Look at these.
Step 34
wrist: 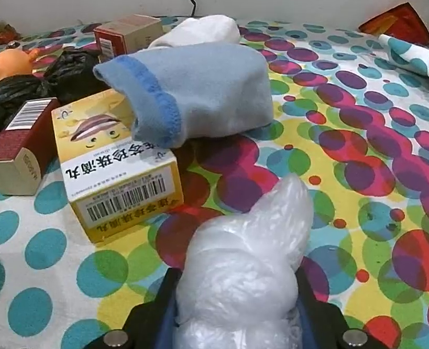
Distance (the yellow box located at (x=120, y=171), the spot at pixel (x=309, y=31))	0.29m
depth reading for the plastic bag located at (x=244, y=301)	0.08m
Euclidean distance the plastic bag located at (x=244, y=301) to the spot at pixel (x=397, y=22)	0.37m
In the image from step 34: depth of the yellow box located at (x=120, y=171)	0.13m
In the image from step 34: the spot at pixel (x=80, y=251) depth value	0.14m
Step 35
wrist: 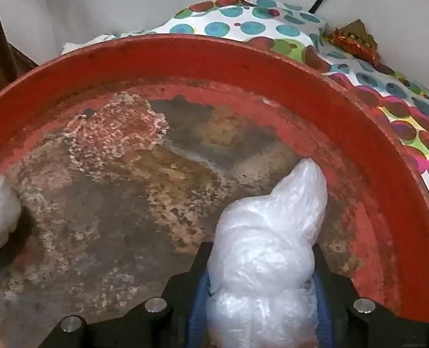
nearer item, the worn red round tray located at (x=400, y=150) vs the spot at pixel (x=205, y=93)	the worn red round tray located at (x=400, y=150)
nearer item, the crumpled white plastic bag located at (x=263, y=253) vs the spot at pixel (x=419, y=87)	the crumpled white plastic bag located at (x=263, y=253)
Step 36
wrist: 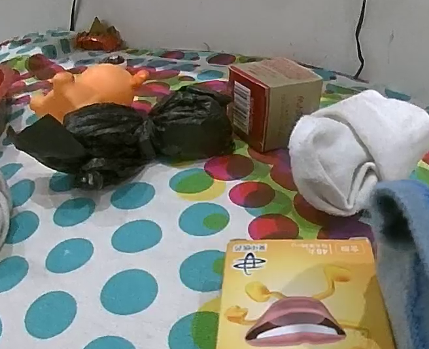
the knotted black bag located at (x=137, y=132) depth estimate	0.23m
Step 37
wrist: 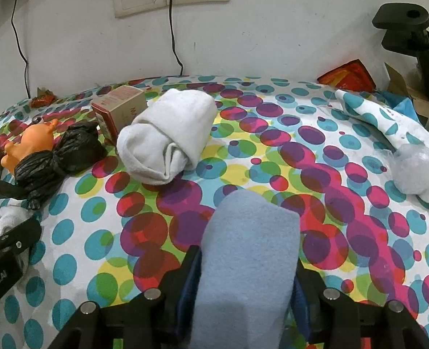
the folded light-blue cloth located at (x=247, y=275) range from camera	0.08m
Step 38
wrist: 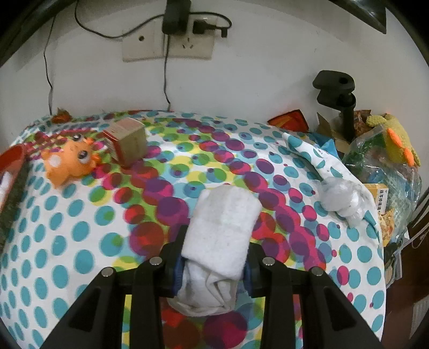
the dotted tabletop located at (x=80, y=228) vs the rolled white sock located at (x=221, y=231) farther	the dotted tabletop
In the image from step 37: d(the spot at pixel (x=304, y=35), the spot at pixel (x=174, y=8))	0.18m
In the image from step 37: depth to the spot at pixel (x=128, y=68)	0.32m
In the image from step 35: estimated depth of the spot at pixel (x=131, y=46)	0.21m
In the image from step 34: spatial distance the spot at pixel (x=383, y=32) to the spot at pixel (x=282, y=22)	0.12m
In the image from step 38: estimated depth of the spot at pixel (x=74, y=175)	0.16m
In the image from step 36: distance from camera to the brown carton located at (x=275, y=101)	0.23m
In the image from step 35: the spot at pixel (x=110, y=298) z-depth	0.13m
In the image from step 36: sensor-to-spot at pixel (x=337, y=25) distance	0.35m
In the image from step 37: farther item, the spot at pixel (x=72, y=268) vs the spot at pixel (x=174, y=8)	the spot at pixel (x=174, y=8)
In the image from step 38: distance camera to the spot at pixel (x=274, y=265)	0.07m
